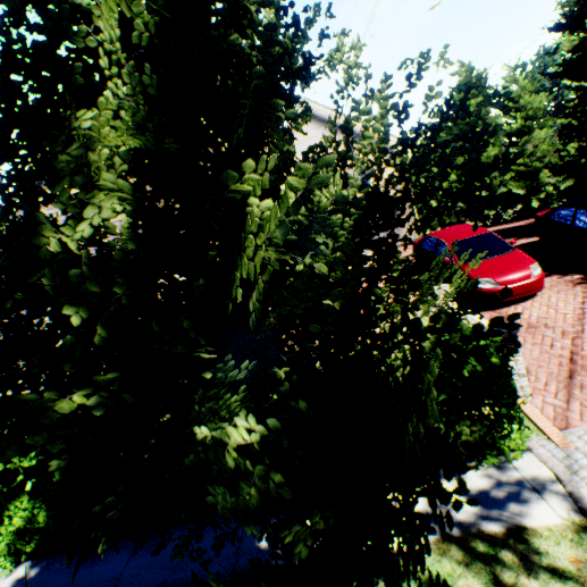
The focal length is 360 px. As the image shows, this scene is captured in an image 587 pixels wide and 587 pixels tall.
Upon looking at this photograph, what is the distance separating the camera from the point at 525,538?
13.5 feet

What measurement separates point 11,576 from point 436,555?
21.3 ft

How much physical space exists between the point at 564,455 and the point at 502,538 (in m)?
1.82

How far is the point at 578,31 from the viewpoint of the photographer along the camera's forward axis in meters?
15.7

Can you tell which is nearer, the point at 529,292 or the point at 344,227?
the point at 344,227

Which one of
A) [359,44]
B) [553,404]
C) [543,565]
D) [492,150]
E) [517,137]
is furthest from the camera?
[492,150]

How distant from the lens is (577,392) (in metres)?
6.37

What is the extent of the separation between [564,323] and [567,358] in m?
1.50

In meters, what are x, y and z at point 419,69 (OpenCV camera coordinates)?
(0.81, -1.45, 2.35)

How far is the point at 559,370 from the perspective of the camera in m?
6.99

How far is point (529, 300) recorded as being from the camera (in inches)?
384

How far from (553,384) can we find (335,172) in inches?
256

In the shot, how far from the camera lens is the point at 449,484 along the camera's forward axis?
17.0 ft

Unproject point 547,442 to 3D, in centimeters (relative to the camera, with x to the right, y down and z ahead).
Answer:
(379, 221, 558)

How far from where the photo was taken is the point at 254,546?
5029 mm

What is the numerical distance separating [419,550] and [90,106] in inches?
89.8

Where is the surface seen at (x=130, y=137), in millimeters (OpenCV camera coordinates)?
(-782, -744, 1697)

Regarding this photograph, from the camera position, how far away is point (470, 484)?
200 inches

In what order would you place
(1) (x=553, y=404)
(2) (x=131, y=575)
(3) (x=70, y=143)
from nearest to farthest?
(3) (x=70, y=143) → (2) (x=131, y=575) → (1) (x=553, y=404)

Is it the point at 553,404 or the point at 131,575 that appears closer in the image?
the point at 131,575

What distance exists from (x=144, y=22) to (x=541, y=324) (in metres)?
9.73

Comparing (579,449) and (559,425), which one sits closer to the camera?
(579,449)

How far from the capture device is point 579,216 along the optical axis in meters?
10.9
